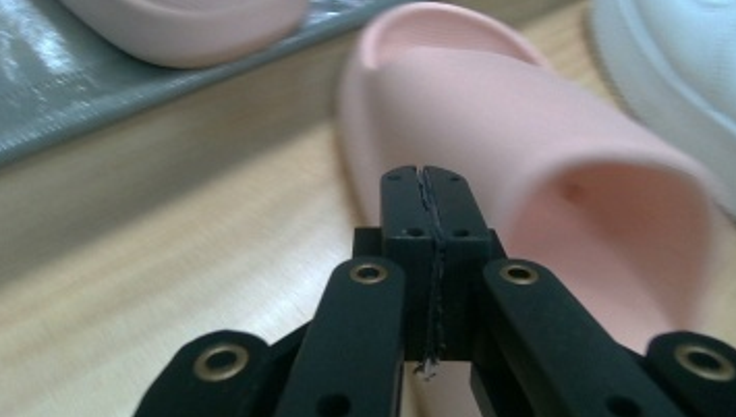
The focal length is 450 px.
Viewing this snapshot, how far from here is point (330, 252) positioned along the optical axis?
0.559 ft

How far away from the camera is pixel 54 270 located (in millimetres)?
149

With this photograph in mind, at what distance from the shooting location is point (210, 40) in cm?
17.9

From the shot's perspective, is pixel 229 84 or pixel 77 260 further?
pixel 229 84

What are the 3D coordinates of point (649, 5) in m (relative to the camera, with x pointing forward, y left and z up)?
(0.236, -0.153, 0.110)

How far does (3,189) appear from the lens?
0.16m

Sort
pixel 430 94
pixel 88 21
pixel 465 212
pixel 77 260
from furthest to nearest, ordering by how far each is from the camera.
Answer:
pixel 88 21
pixel 77 260
pixel 430 94
pixel 465 212

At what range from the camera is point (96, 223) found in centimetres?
16.0

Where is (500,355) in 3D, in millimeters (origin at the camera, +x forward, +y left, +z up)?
(67, -20, -22)

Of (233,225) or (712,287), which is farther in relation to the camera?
(712,287)

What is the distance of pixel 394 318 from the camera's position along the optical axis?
6.4cm

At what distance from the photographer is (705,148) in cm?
21.8

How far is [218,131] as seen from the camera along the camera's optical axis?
0.620ft

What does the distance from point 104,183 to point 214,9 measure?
79 mm

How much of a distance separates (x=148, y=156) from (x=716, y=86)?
0.26 metres

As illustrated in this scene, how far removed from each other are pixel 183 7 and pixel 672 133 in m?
0.24

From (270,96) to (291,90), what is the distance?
0.01 m
